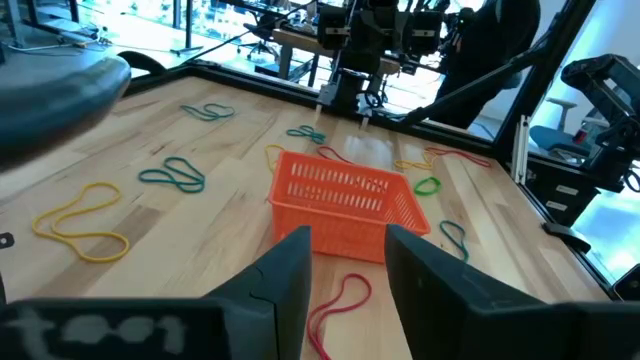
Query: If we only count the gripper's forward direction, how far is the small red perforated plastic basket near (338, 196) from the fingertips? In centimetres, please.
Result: 27.2
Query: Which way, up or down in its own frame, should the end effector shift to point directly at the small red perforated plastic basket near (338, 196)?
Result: down
